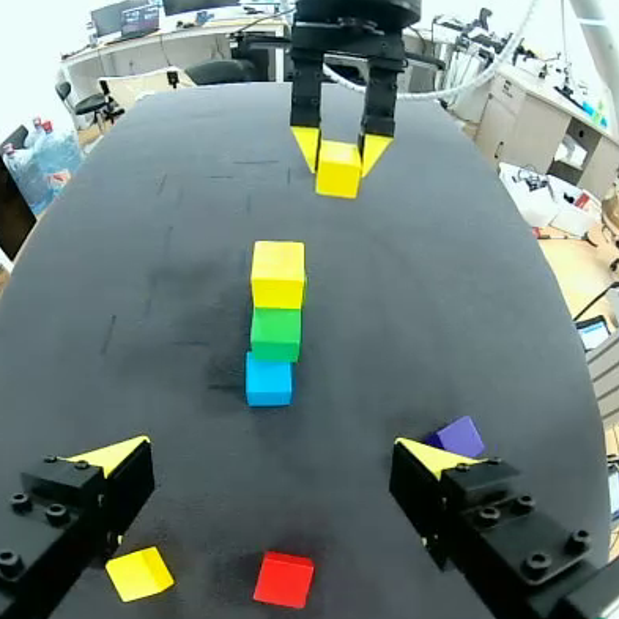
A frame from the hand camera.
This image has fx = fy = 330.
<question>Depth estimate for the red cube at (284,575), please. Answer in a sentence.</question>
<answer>The red cube at (284,575) sits 6.0 in from the camera.</answer>
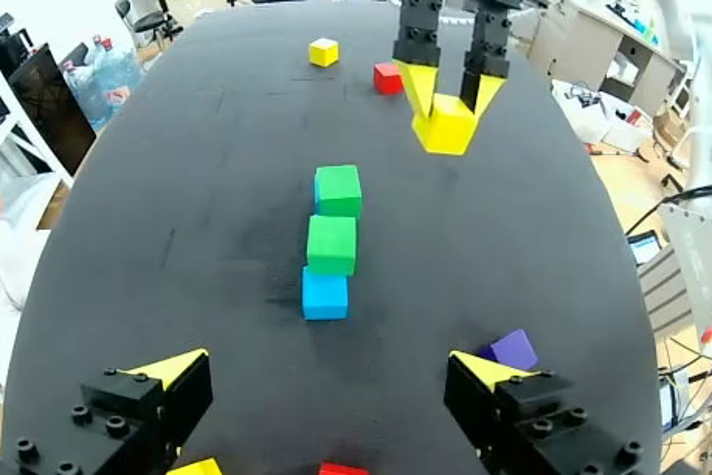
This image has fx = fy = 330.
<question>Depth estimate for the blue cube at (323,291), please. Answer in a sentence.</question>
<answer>The blue cube at (323,291) sits 8.6 in from the camera.</answer>
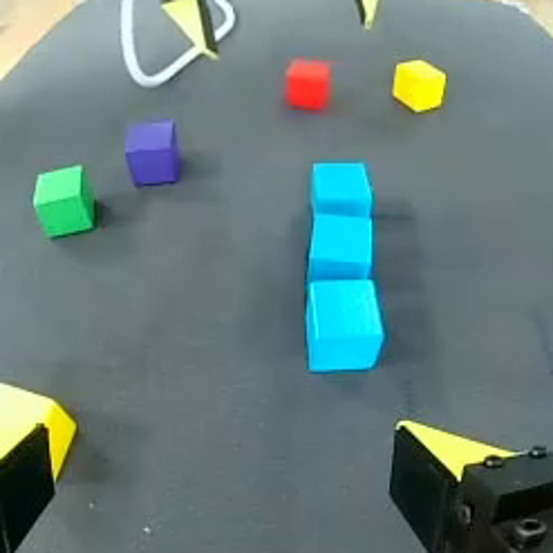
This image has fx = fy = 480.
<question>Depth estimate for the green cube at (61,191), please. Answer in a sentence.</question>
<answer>The green cube at (61,191) sits 10.5 in from the camera.</answer>
